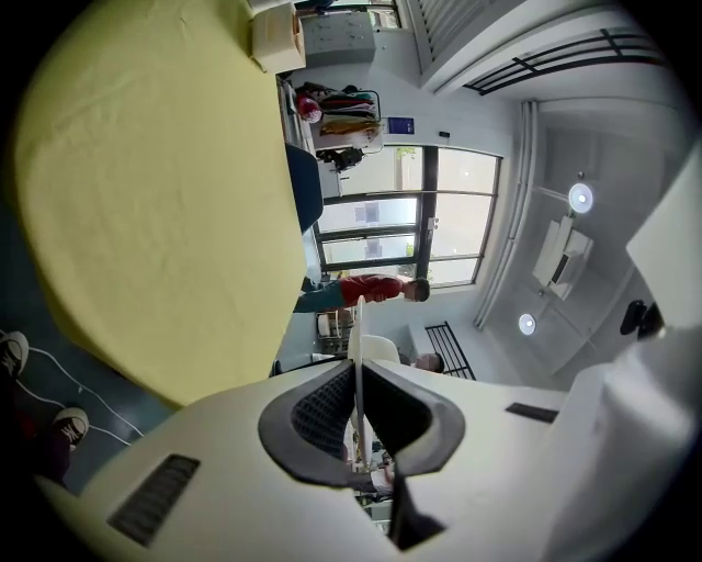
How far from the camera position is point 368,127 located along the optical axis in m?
1.89

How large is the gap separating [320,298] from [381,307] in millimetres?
3116

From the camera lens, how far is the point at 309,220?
71.0 cm

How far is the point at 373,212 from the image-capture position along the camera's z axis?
3324 millimetres

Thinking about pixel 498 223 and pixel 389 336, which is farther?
pixel 389 336

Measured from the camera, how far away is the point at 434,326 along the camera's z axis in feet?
15.57

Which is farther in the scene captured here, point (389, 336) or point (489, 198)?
point (389, 336)

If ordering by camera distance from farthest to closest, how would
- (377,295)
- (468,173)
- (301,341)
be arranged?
(468,173) → (301,341) → (377,295)

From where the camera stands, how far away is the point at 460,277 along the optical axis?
433.8cm

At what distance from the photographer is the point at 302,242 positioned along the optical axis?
2.182ft

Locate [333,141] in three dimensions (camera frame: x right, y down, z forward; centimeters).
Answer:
(-29.9, -219.6, 217.6)

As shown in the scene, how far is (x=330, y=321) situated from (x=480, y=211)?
14.246 ft

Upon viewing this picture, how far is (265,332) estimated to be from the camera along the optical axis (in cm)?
34.4

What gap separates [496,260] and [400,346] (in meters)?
3.96

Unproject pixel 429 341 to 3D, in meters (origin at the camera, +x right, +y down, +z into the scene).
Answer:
(2.147, 1.761, 4.255)

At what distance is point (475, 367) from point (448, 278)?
2555 mm

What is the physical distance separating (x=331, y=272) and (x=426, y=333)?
320.9 cm

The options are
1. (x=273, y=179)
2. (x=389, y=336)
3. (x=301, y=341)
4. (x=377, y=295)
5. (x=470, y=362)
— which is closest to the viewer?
(x=273, y=179)

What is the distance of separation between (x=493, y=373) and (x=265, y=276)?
17.703 ft

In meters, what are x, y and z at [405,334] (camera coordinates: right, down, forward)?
(1.672, 1.756, 5.017)

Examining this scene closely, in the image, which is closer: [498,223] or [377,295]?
[377,295]

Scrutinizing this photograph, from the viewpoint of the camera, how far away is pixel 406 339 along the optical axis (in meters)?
5.17

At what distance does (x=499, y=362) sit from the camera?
3.39m
